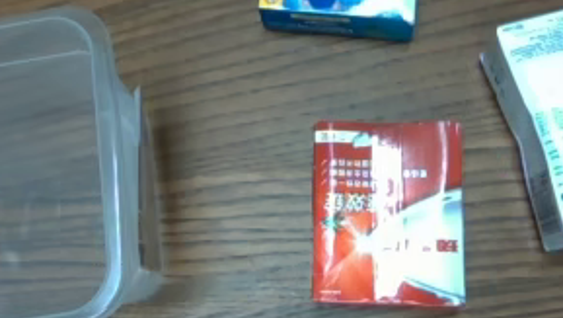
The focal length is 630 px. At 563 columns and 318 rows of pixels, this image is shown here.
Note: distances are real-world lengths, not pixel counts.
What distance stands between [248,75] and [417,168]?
110 mm

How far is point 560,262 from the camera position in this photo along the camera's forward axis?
319mm

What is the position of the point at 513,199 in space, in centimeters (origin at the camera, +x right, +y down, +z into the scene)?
(11.7, 2.1, 32.7)

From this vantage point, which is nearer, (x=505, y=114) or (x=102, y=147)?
(x=102, y=147)

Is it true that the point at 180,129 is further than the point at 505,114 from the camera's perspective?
Yes

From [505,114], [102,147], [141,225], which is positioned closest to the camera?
[102,147]

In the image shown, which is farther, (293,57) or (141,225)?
(293,57)

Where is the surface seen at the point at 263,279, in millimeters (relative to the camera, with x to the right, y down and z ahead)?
(-10, 63, 330)

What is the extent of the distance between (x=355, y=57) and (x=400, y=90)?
0.101ft

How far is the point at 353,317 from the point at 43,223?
17.6 centimetres

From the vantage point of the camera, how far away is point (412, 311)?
0.32m

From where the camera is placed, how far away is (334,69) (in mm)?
351

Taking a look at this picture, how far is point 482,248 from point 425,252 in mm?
45

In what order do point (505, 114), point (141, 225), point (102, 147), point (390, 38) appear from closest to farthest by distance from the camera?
point (102, 147) → point (141, 225) → point (505, 114) → point (390, 38)

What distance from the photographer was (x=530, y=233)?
0.32 meters

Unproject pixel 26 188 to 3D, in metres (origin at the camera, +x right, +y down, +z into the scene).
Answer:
(-0.146, 0.017, 0.352)

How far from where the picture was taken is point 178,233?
339 millimetres

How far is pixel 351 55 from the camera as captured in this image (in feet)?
1.15

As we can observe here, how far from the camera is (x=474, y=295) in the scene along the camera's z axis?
1.047ft

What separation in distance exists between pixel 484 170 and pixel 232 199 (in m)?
0.13

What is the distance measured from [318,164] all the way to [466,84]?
97mm

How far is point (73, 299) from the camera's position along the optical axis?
33.6 cm

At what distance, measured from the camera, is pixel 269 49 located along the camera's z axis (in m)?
0.36
